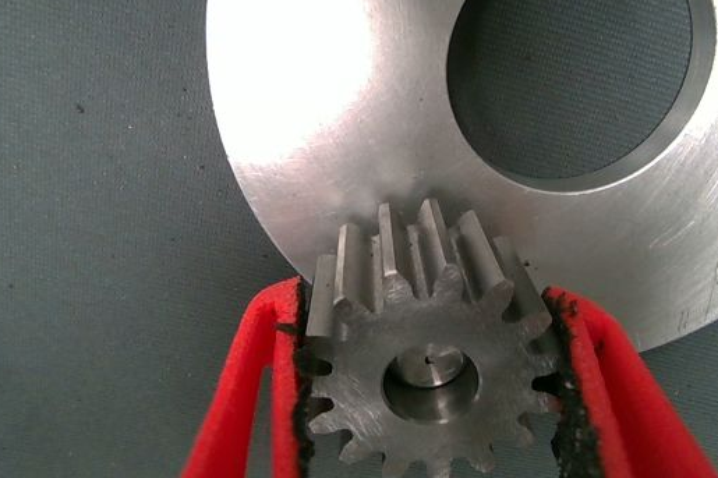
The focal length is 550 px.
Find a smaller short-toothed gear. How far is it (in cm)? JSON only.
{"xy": [430, 319], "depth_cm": 8.0}
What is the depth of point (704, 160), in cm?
11.0
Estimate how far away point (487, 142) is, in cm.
11.3
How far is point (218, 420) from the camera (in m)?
0.07
